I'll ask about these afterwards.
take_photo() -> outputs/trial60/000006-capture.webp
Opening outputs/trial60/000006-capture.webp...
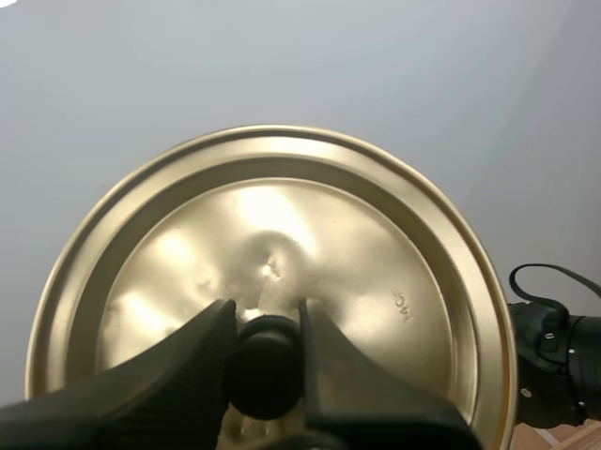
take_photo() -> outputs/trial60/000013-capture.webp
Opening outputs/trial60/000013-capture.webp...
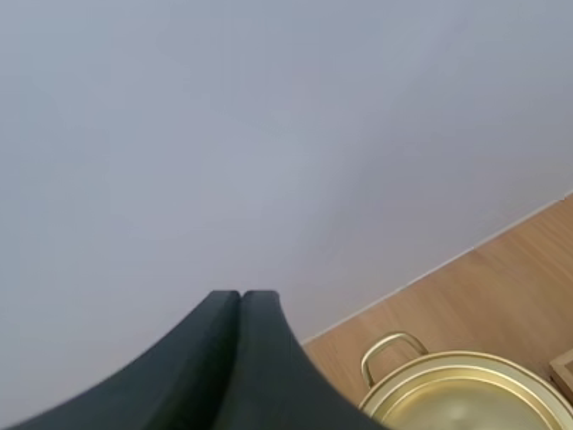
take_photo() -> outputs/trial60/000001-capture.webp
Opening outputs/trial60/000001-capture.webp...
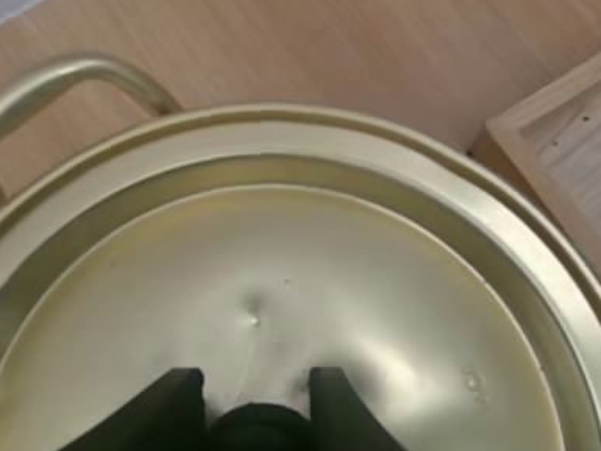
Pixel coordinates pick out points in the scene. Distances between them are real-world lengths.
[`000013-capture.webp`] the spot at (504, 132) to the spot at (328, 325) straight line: 26 cm
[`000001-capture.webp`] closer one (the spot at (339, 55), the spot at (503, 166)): The spot at (503, 166)
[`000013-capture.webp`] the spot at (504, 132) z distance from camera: 48 cm
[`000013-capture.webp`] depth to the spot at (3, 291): 42 cm
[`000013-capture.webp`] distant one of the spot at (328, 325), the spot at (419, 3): The spot at (328, 325)
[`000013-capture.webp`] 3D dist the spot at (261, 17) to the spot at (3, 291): 28 cm
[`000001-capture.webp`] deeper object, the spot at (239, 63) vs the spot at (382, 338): The spot at (239, 63)
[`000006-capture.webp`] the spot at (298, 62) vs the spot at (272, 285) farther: The spot at (298, 62)
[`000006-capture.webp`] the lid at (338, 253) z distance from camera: 14 cm
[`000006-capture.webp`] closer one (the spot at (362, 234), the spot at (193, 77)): The spot at (362, 234)
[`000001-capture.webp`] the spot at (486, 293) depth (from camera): 14 cm
